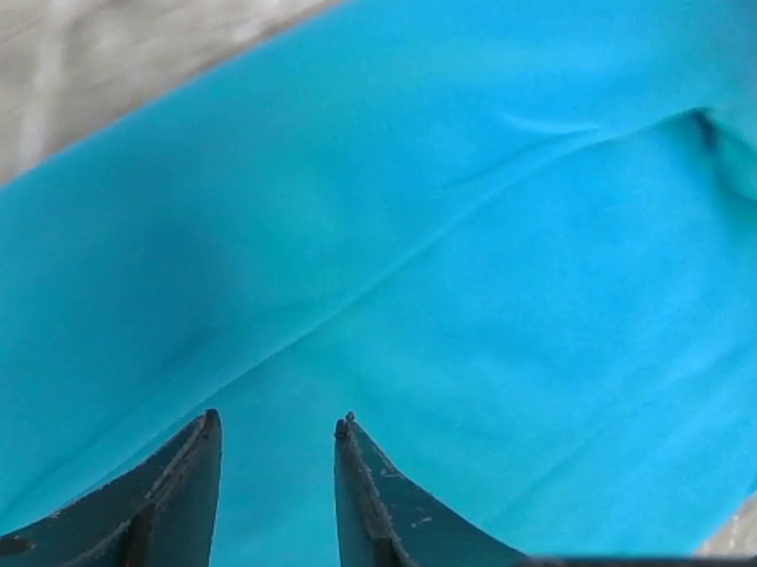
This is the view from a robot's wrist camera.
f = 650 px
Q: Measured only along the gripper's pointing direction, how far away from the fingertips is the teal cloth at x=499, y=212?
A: Approximately 0.131 meters.
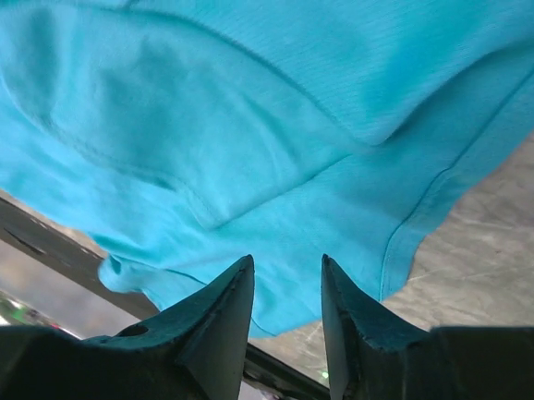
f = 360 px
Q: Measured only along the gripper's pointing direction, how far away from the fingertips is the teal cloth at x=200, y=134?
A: Approximately 0.069 meters.
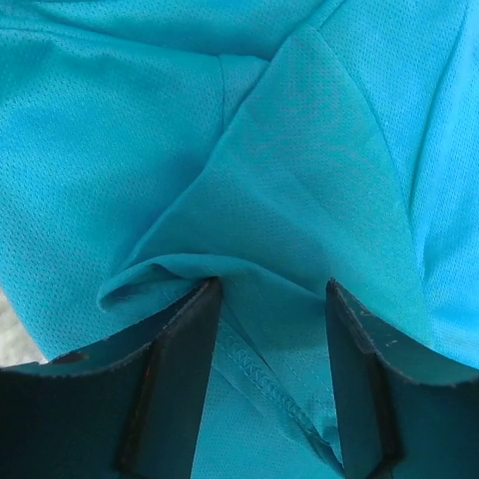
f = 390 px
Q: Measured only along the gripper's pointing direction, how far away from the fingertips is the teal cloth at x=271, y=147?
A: Approximately 0.036 meters.
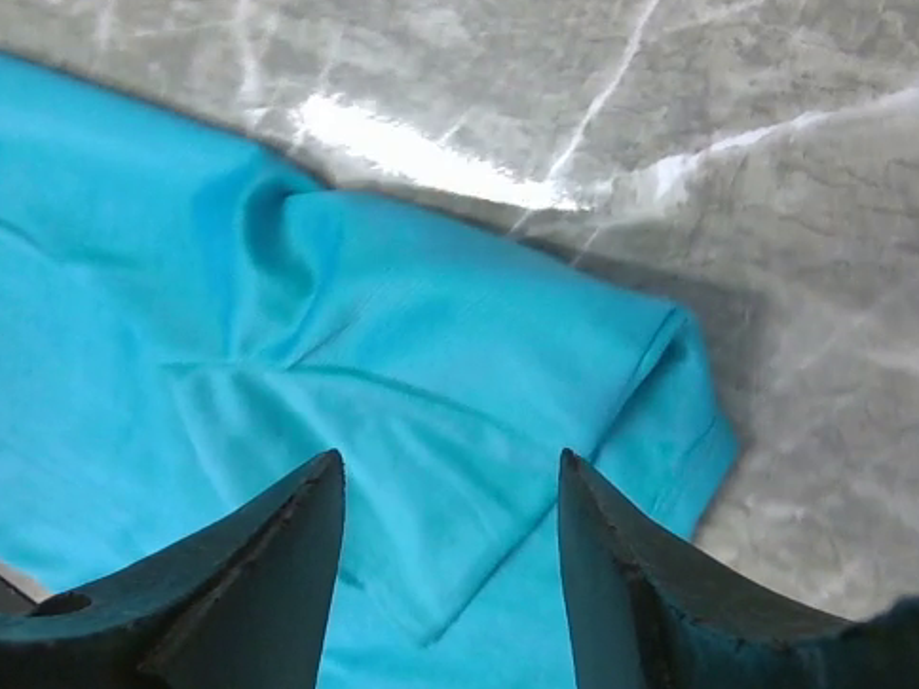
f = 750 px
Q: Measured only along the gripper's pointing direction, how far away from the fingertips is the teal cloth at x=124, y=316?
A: Approximately 0.131 meters.
